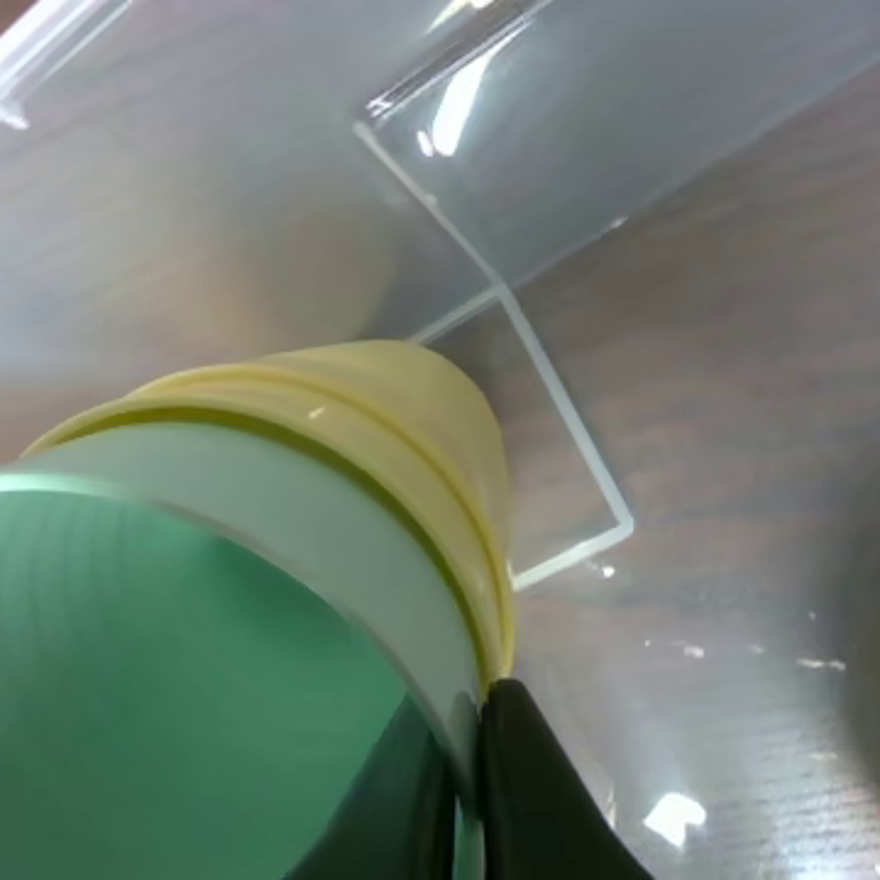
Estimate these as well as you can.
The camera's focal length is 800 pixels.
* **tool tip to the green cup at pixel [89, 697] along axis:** 2.3 cm
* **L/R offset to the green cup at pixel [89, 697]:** 5.6 cm to the left
